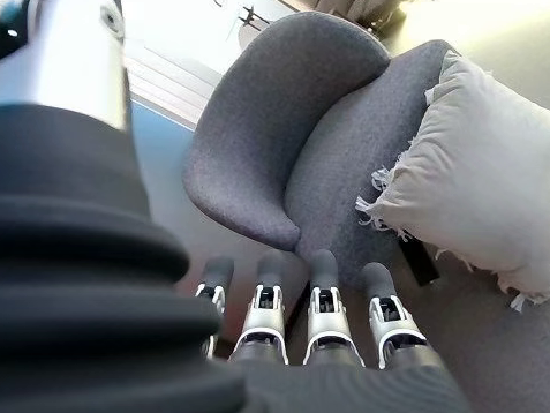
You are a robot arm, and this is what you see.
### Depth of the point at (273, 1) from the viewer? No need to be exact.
219 cm

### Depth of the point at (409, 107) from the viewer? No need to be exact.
80 cm

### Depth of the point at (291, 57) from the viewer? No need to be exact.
113 cm

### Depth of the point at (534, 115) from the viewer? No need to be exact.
70 cm

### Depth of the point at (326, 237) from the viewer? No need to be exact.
83 cm

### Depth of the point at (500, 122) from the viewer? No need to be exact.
69 cm

